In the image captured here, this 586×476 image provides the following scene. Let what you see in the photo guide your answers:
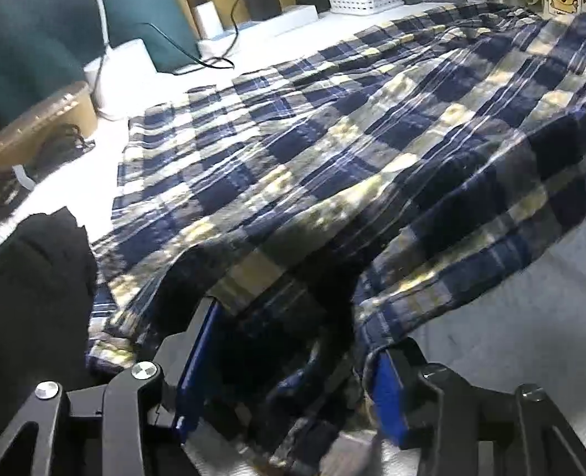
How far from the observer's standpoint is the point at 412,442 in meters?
0.06

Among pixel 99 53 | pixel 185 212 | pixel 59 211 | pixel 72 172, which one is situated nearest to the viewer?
pixel 185 212

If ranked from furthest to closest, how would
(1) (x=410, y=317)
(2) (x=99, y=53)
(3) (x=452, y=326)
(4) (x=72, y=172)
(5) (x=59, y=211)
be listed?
1. (2) (x=99, y=53)
2. (4) (x=72, y=172)
3. (5) (x=59, y=211)
4. (3) (x=452, y=326)
5. (1) (x=410, y=317)

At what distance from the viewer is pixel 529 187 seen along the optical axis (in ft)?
0.32

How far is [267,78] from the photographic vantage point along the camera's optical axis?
0.30 metres

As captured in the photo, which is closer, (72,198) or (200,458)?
(200,458)

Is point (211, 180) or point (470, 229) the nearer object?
point (470, 229)

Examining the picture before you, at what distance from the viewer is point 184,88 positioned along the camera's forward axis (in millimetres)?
366

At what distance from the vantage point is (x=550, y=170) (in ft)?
0.31

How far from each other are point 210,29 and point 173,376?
49.2cm

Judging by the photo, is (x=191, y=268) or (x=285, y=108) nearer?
(x=191, y=268)

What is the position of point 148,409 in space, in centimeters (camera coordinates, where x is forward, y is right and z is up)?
(6.5, -3.2, -3.9)

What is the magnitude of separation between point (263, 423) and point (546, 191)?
0.422ft

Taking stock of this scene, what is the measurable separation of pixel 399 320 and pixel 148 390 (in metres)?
0.07

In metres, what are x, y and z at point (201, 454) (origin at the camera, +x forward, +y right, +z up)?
(0.105, -0.033, -0.081)

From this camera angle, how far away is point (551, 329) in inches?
4.10

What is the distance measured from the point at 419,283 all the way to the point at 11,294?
238 millimetres

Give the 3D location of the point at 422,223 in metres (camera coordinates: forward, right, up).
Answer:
(0.101, 0.040, 0.004)

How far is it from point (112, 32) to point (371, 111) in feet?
1.28

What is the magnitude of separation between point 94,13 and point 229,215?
390 millimetres

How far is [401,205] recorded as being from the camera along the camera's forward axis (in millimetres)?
106

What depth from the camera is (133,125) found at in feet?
0.96

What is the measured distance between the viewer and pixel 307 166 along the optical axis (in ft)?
0.52
